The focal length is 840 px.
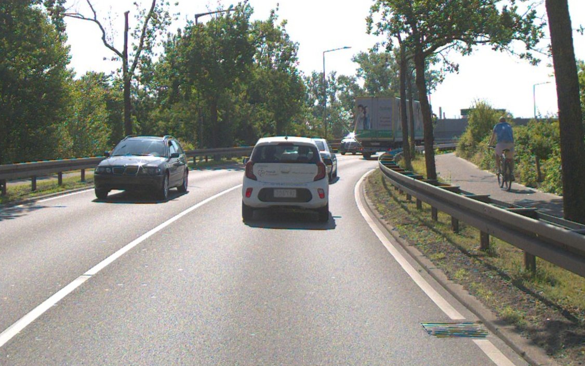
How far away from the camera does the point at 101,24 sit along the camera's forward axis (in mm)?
31195

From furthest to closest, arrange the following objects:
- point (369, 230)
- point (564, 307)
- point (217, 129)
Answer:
point (217, 129)
point (369, 230)
point (564, 307)

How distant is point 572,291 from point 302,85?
5937 cm

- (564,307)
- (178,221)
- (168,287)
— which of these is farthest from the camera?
(178,221)

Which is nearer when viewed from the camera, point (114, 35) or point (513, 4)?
point (513, 4)

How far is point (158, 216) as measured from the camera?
613 inches

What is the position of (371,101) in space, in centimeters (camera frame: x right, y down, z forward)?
(491, -483, 5238)

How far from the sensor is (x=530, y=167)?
2284 centimetres

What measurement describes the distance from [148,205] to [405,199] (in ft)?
18.1

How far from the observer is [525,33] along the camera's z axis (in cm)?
2033

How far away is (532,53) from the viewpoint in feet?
60.8

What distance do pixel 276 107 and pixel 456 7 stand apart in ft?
140

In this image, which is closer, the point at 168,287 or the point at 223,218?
the point at 168,287

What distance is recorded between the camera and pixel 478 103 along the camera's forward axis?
40370 millimetres

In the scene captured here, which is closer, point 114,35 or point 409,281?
point 409,281

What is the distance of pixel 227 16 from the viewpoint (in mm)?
43024

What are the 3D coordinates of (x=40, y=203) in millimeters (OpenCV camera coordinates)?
(-5433, 428, 17849)

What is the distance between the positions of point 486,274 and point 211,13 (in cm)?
3796

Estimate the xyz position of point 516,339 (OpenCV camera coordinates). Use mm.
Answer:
(1634, 1085, 6325)

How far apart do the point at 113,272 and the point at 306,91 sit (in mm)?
58061

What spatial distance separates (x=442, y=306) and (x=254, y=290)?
1.83 m

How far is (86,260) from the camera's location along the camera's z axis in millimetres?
10105

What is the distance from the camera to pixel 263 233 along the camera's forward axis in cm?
1322
